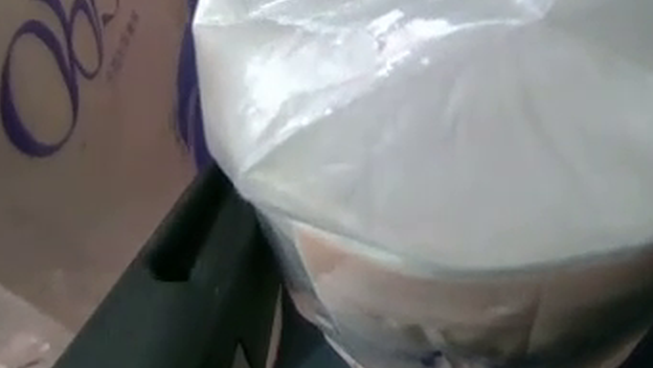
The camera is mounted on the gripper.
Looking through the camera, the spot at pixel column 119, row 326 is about 82 millimetres away.
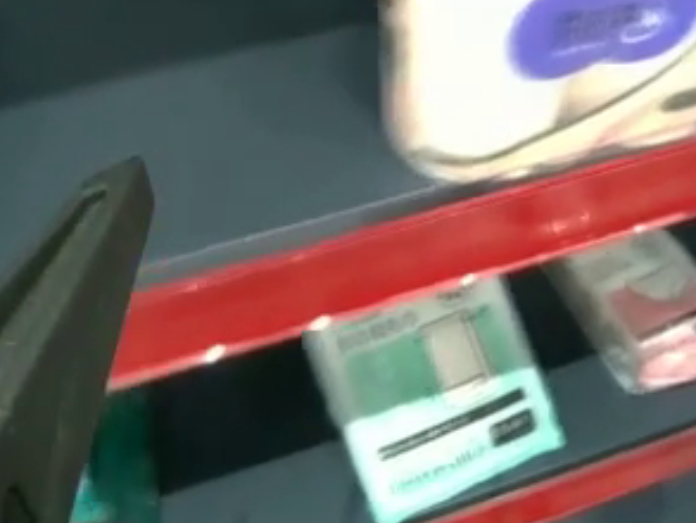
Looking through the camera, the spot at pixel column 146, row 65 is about 413 millimetres away.
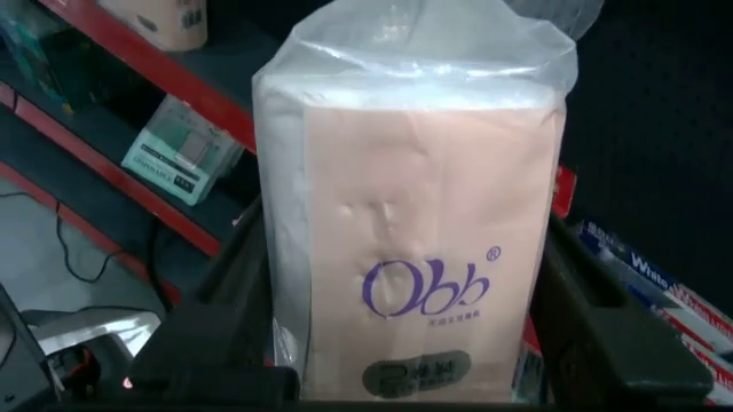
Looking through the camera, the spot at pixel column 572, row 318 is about 82 millimetres away.
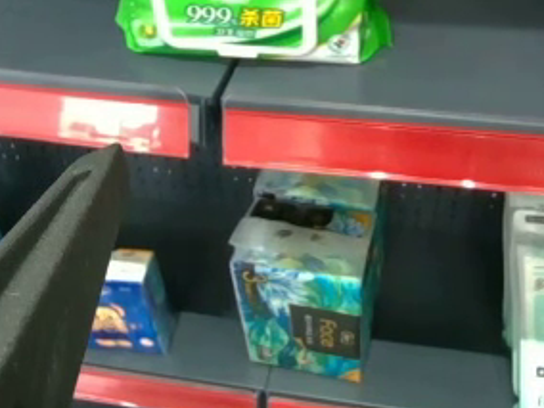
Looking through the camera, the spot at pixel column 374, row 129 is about 419 millimetres away.
